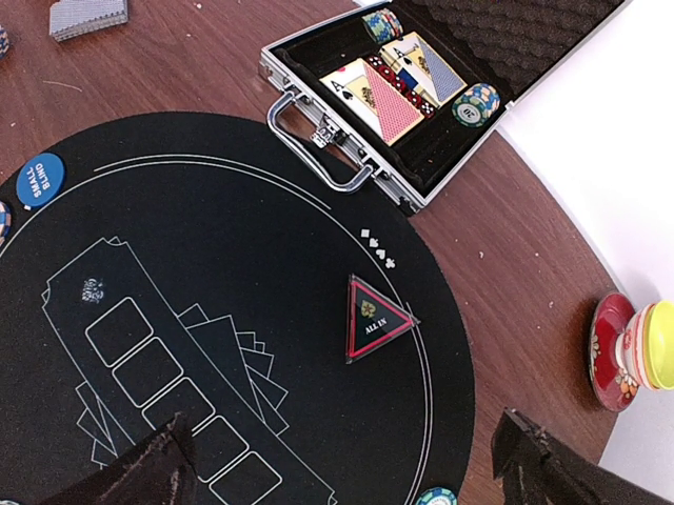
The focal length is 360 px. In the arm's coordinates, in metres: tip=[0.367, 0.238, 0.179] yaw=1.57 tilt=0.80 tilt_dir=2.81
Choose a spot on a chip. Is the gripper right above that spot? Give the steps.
Chip: at (476, 105)
Spot straight below the gripper: (274, 397)
Error right in the image: about 0.192 m
Error up in the image: about 0.279 m
Image right, in the arm's axes = (cos(yaw), sin(yaw)) = (cos(1.57), sin(1.57)) = (0.001, 1.000)
Image up, in the arm's axes = (-sin(yaw), cos(yaw)) = (-1.000, 0.001)
Move = error right * image right + error up * image up = 0.192 * (0.001, 1.000) + 0.279 * (-1.000, 0.001) = (-0.279, 0.192) m
Goal = tip + move = (0.367, 0.238) + (-0.279, 0.192) = (0.088, 0.430) m
Length of the move = sqrt((-0.279)^2 + 0.192^2) = 0.339 m
Lined up (within 0.02 m)? 0.339 >= 0.02, so no
